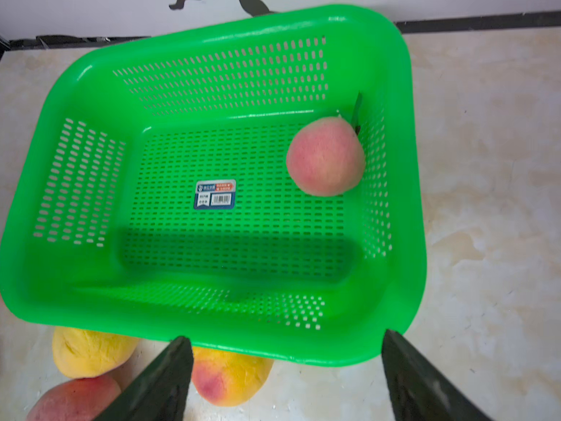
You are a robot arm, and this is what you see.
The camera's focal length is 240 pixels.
right shift needed to reach the green basket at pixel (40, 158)? (yes/no) No.
distance from camera to the green basket, in inches? Tell me briefly. 10.3 inches from the camera.
